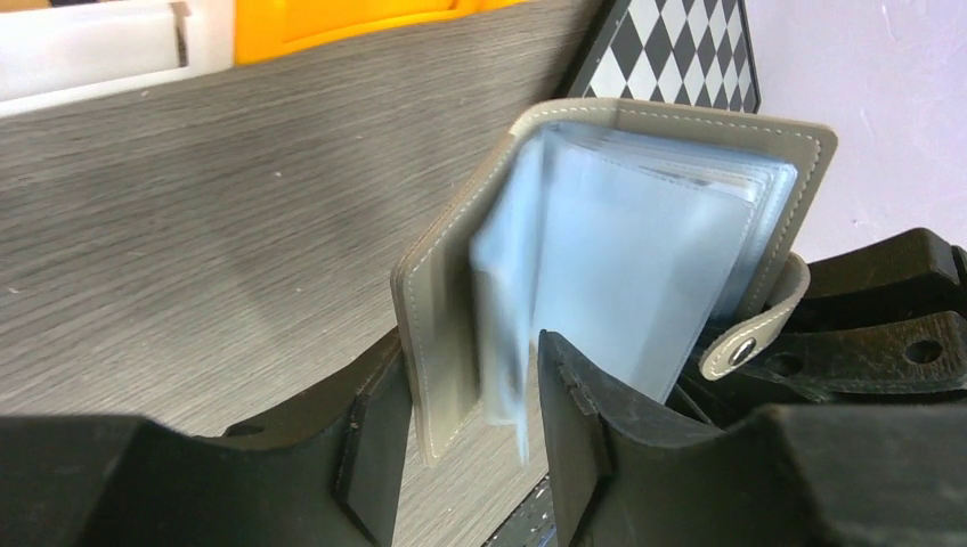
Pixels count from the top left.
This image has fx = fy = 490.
Determine how far the end effector tips are from the wallet at (x=431, y=284). (Unit: cm) A rough figure will do. Answer: Something like 3 centimeters.
